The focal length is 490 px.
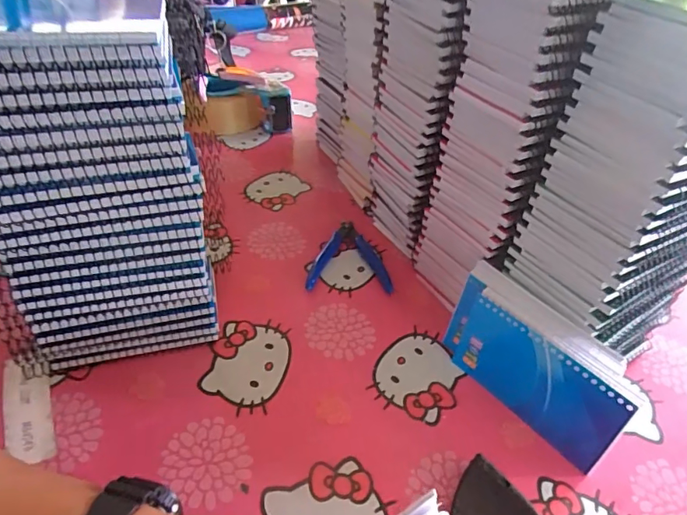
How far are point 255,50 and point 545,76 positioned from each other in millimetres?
835

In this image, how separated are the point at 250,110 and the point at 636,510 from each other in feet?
2.159

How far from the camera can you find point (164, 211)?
33.9 cm

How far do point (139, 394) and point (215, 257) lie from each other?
15.5 cm

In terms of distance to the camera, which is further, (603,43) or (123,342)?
(123,342)

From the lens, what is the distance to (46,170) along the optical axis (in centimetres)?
29.4

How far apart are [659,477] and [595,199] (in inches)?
8.36

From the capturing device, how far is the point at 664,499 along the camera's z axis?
34.3cm

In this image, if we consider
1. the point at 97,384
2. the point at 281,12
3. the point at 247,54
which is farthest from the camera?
the point at 281,12

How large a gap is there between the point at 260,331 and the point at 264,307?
29 mm

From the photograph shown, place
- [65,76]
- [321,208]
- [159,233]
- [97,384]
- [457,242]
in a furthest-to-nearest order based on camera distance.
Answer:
[321,208] → [457,242] → [97,384] → [159,233] → [65,76]

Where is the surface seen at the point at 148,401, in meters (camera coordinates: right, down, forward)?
(-0.154, 0.113, 0.385)

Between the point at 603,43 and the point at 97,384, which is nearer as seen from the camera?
the point at 603,43

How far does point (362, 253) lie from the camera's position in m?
0.535

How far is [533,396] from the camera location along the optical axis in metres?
0.370

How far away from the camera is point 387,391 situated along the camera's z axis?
40.2cm

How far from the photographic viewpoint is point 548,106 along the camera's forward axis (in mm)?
342

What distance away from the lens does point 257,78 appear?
2.340ft

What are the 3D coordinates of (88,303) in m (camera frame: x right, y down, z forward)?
(-0.190, 0.034, 0.365)

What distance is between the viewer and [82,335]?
0.382 metres

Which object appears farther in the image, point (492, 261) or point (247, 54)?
point (247, 54)

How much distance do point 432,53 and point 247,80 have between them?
1.257 ft

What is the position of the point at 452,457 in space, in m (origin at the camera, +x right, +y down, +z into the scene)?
(0.081, 0.149, 0.362)
